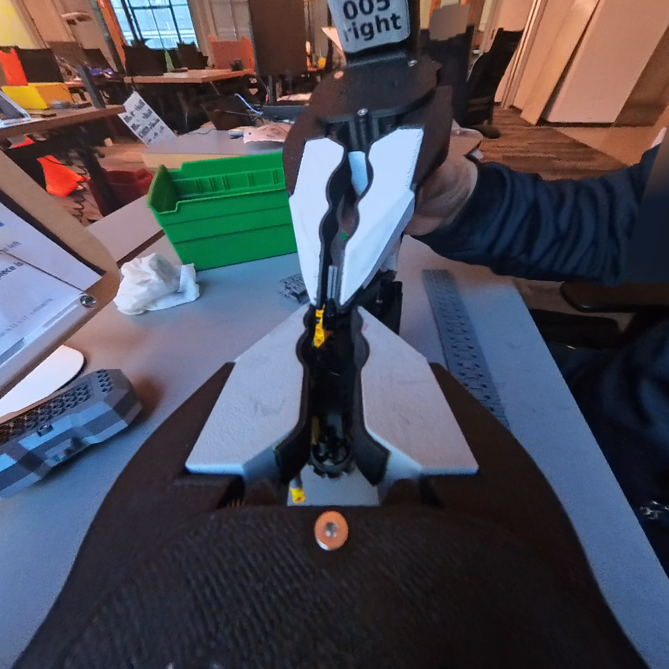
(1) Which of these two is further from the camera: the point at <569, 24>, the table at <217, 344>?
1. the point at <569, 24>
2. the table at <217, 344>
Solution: 1
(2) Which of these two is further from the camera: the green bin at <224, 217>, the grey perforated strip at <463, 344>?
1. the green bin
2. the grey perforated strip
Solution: 1
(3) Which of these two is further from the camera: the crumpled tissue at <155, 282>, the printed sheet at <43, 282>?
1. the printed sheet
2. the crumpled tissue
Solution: 2
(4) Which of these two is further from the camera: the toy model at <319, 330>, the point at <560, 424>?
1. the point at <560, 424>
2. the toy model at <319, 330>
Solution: 1
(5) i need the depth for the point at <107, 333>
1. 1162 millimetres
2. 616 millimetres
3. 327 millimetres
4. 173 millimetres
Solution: 3
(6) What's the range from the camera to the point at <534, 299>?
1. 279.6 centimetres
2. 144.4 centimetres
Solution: 2
